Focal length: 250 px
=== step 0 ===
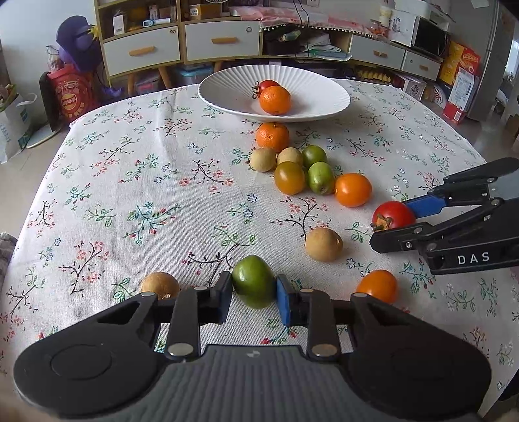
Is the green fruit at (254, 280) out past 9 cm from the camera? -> Yep.
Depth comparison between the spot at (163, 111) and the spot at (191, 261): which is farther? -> spot at (163, 111)
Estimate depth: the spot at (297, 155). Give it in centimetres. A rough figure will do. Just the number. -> 24
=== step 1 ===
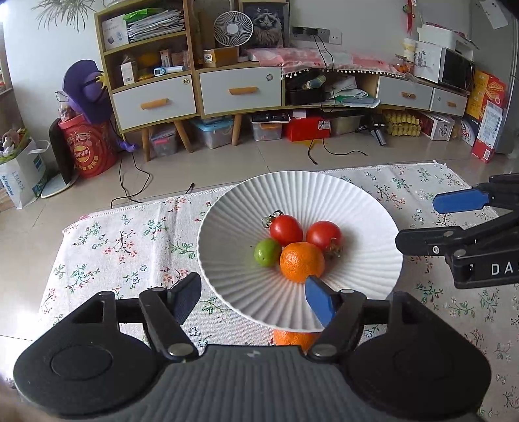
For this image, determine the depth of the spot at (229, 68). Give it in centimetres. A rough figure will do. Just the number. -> 90
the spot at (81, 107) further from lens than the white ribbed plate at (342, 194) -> Yep.
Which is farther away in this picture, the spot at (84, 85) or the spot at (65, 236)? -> spot at (84, 85)
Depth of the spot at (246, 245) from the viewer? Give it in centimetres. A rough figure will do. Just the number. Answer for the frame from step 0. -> 19
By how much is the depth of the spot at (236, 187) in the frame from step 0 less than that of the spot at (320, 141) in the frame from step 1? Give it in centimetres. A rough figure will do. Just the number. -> 97
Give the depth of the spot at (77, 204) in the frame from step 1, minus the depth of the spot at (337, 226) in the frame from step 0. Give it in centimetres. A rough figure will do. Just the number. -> 70
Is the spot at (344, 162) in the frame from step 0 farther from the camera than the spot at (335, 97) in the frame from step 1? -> Nope.
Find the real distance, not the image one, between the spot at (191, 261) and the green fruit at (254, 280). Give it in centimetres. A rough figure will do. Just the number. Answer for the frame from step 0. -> 6
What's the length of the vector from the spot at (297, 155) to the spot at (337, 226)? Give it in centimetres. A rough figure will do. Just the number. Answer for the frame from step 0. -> 8
